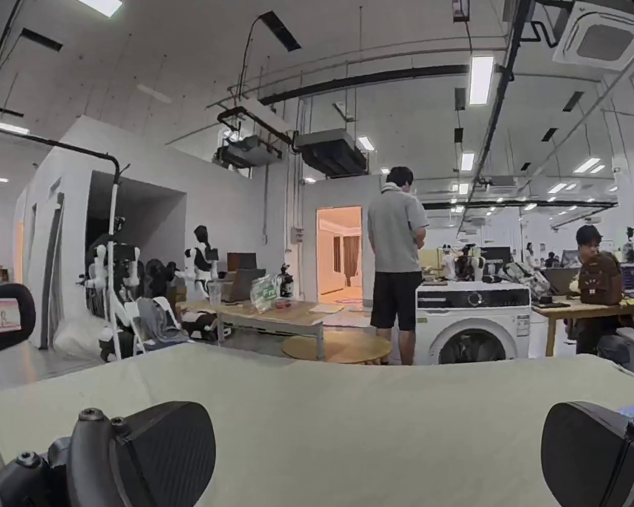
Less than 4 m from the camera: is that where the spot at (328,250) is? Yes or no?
No

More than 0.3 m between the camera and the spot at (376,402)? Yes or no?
Yes

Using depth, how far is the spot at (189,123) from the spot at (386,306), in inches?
About 282.3 in

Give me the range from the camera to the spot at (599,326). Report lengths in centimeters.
About 108.3 cm

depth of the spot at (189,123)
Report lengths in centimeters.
About 684.1 cm

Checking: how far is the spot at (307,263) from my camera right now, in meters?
About 6.852 m

